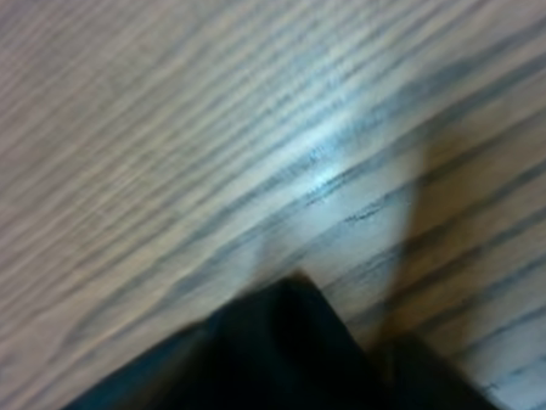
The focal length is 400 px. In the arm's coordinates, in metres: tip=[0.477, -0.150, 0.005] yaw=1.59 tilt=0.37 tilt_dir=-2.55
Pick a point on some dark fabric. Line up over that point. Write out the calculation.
Dark fabric: pixel (266, 368)
Going straight down, the gripper lands at: (307, 341)
Gap right in the picture ≈ -0.011 m
Gap up in the picture ≈ -0.008 m
Picture right, in the arm's axes = (cos(yaw), sin(yaw)) = (cos(1.59), sin(1.59)) = (-0.019, 1.000)
Picture up, in the arm's axes = (-sin(yaw), cos(yaw)) = (-1.000, -0.019)
Move = gap right × picture right + gap up × picture up = -0.011 × (-0.019, 1.000) + (-0.008) × (-1.000, -0.019) = (0.008, -0.011) m
Target = tip + move = (0.477, -0.150) + (0.008, -0.011) = (0.485, -0.161) m
Length of the move = √(0.008² + (-0.011)²) = 0.014 m
Already lined up (within 0.02 m)? 0.014 < 0.02, so yes
